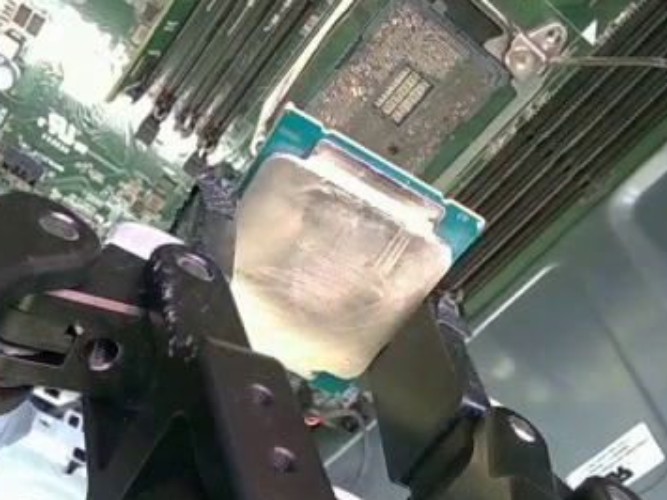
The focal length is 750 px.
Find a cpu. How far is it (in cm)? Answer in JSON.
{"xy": [341, 252], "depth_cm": 14.2}
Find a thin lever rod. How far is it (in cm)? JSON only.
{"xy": [651, 62], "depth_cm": 25.8}
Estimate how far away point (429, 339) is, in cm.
14.3
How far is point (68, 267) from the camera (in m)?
0.10
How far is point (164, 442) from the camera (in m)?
0.09
